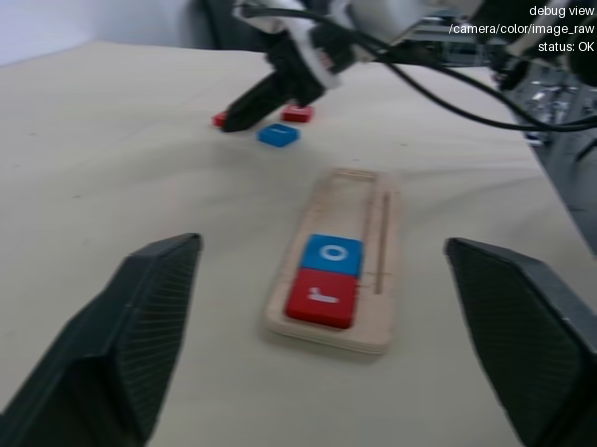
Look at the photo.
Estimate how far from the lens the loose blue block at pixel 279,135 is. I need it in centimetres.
36.9 cm
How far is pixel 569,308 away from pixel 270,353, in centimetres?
13.9 cm
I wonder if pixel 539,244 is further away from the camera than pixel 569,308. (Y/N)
Y
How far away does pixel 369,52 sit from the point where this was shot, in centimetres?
27.5 cm
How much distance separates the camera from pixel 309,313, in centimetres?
18.2 cm
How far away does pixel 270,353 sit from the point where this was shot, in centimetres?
17.8 cm
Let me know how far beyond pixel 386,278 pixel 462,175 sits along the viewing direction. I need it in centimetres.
11.9 cm
